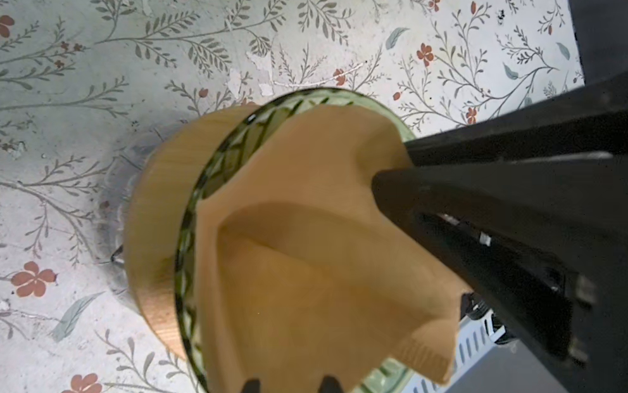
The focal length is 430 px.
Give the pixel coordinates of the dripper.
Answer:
(191, 241)

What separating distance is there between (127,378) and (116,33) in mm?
186

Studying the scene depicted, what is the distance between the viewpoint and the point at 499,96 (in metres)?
0.435

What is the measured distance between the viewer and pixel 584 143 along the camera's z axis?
103mm

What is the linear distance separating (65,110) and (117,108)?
27 mm

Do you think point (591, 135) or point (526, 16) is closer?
point (591, 135)

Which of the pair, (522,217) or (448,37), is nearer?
(522,217)

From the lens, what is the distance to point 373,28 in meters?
0.340

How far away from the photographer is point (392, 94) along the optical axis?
1.162 feet

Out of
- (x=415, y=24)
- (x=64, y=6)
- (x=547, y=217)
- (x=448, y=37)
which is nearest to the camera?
(x=547, y=217)

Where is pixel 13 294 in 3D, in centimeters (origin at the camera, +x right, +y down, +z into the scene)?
(-15.5, 4.6, 21.5)

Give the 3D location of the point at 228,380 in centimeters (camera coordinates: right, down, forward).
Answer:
(-2.2, 4.3, 11.1)

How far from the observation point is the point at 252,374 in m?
0.117

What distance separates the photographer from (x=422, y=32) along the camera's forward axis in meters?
0.371

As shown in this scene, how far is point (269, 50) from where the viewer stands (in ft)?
0.947

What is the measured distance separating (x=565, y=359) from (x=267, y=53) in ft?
0.782

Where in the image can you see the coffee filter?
(313, 253)

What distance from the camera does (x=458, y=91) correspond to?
0.401 metres

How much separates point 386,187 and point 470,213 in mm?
30
